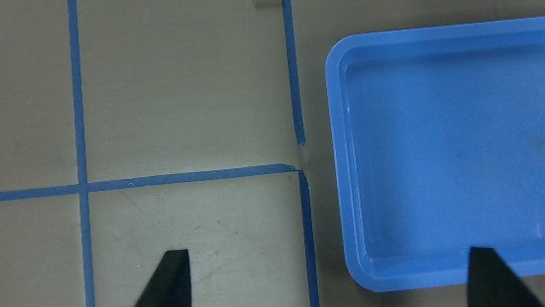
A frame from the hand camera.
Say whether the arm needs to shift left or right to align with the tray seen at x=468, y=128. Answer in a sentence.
In the photo, the tray seen at x=468, y=128 is found to the right of the gripper.
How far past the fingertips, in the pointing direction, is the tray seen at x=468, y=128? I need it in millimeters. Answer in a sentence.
Measured along the approach axis, the fingertips are short of the tray seen at x=468, y=128 by 346 mm.
